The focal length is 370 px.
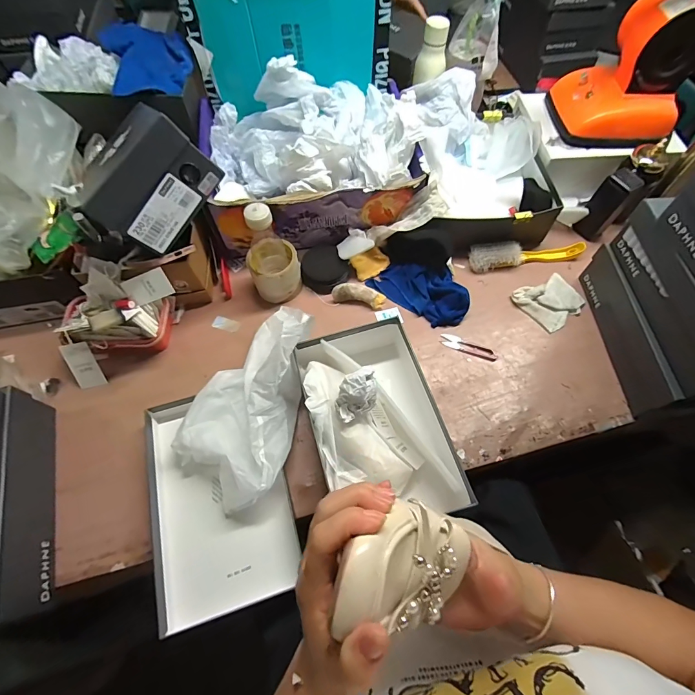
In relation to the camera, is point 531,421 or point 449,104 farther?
point 449,104

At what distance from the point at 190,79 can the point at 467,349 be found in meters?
0.714

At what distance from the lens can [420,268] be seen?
0.694 meters

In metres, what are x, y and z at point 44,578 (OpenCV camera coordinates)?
(-0.395, 0.303, 0.500)

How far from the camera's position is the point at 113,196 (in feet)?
1.646

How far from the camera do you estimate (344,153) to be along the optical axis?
0.668 meters

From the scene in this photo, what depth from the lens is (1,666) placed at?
589 millimetres

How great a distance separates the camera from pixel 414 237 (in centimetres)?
66.1

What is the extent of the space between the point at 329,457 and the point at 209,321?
1.172 ft

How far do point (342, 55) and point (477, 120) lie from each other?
12.50 inches

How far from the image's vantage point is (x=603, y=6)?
2.754ft

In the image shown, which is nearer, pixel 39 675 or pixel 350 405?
pixel 350 405

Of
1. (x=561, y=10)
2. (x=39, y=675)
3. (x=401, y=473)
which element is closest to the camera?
(x=401, y=473)

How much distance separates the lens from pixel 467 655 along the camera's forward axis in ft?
1.007

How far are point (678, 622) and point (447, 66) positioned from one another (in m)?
0.966

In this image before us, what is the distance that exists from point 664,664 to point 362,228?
2.291 ft

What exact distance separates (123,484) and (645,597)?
66.1cm

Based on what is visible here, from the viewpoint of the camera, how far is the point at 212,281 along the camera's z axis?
727 mm

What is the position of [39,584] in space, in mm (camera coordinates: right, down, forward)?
(-392, 305, 489)

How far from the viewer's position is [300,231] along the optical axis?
722 mm

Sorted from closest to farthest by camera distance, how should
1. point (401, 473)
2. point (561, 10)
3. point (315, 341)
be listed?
1. point (401, 473)
2. point (315, 341)
3. point (561, 10)

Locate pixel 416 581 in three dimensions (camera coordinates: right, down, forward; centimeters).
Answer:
(4.7, 15.6, 24.0)

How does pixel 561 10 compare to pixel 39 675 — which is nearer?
pixel 39 675
